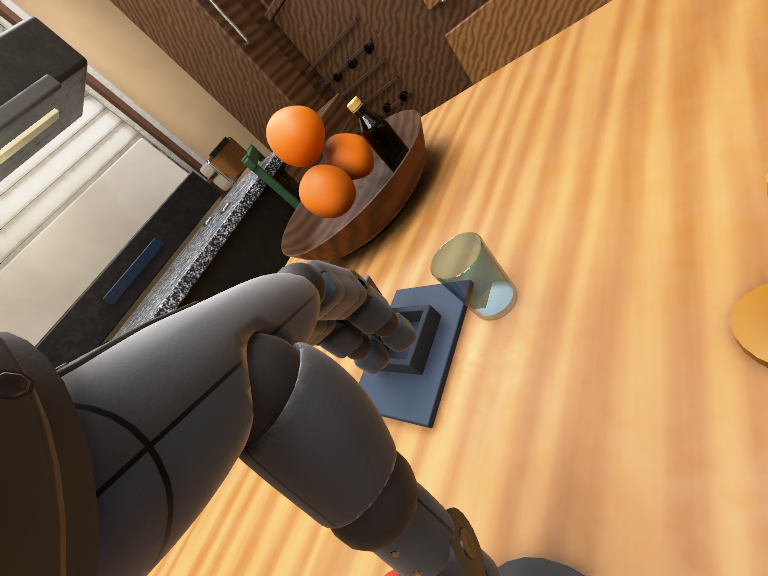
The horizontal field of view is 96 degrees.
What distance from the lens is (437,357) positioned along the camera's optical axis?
38.7 cm

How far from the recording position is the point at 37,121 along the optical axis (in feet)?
4.122

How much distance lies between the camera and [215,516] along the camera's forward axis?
50.9 centimetres

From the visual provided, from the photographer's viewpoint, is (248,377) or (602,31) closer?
(248,377)

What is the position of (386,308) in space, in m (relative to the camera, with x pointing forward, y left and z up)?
(0.162, -0.001, -0.010)

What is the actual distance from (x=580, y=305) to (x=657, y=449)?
12.9 centimetres

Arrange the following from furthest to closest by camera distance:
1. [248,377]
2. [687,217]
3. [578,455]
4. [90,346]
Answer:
[90,346], [687,217], [578,455], [248,377]

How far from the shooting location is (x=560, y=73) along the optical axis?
58.3cm

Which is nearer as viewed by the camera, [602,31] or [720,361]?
[720,361]

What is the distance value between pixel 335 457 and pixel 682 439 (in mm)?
260

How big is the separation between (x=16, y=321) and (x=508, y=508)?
235.3 centimetres

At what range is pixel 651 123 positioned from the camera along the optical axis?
0.390m

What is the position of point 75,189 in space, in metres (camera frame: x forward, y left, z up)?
(2.054, 1.825, 0.583)

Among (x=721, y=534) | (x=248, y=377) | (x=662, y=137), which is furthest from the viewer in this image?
(x=662, y=137)

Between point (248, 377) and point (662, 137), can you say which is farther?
point (662, 137)

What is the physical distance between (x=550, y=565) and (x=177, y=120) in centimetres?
312.7

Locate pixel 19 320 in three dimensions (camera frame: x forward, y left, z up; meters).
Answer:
(1.691, 1.775, -0.158)

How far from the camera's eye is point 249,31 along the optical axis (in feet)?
5.953

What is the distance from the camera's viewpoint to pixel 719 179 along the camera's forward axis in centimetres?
30.3

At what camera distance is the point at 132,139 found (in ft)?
7.430

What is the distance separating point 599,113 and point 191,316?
1.833ft

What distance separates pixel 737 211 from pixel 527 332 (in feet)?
0.616

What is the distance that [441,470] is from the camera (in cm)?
31.8
